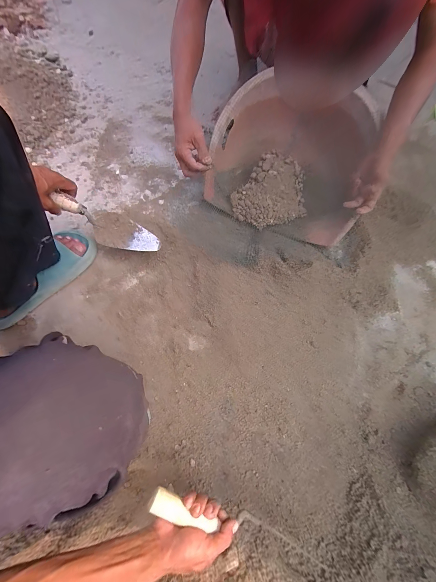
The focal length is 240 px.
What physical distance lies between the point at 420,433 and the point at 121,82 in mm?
1320

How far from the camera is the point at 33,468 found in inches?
5.25

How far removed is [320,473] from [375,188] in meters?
0.630

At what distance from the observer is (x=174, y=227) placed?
663mm

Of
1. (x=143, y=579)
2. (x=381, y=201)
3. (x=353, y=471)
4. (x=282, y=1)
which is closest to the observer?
(x=143, y=579)

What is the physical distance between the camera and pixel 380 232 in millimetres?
649

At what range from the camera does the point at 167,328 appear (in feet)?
1.913

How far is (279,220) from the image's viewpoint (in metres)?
0.642

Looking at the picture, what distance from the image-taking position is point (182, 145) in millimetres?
535

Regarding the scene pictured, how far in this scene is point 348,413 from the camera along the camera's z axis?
53.1 cm

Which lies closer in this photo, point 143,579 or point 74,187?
point 143,579

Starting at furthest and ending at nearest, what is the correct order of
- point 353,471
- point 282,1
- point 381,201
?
point 381,201
point 282,1
point 353,471

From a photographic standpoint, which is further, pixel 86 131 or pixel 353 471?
pixel 86 131

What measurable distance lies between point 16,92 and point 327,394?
3.974ft

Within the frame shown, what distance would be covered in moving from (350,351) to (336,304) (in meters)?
0.112

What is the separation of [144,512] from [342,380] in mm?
480

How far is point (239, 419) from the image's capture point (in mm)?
522

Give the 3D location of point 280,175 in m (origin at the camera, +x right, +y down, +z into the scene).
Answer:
(0.165, -0.306, 0.648)

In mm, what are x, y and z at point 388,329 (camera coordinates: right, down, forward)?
(407, 92, 584)

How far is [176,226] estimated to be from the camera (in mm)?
665

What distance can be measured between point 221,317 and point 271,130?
56.0 centimetres

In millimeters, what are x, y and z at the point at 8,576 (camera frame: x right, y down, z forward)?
(-255, 347, 298)
